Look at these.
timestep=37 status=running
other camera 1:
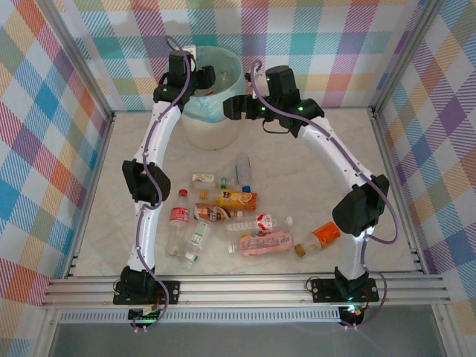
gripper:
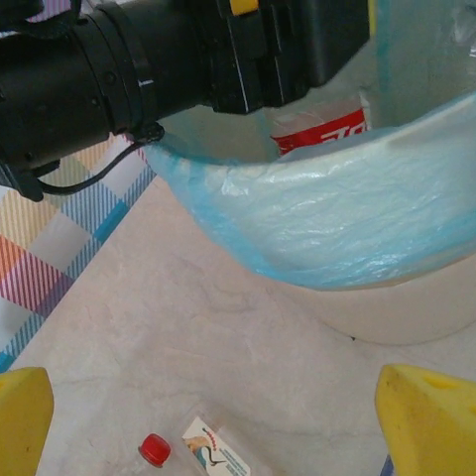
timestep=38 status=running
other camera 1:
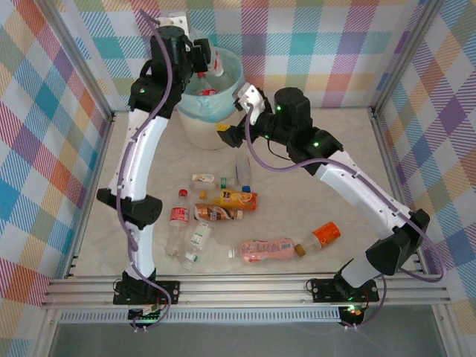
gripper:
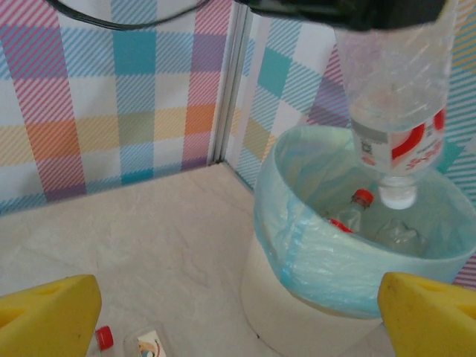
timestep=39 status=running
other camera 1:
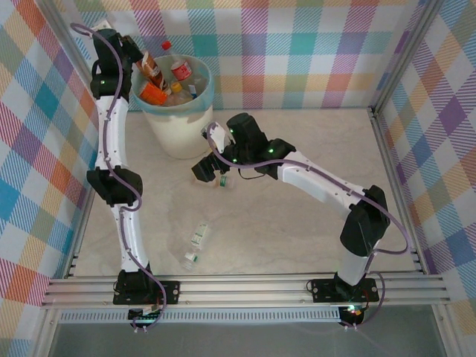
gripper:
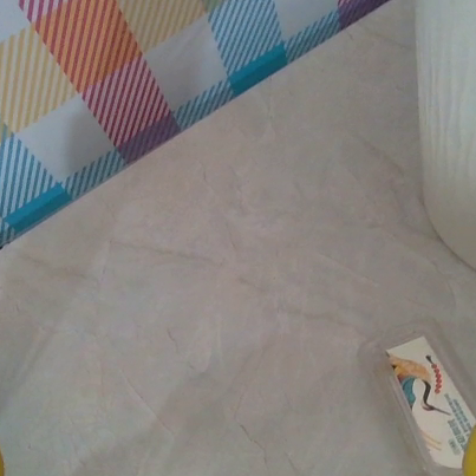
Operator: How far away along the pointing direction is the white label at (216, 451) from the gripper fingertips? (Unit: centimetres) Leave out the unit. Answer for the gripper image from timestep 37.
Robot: 16
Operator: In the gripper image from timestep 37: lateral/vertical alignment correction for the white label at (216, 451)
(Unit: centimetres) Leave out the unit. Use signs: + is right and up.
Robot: +1, -26
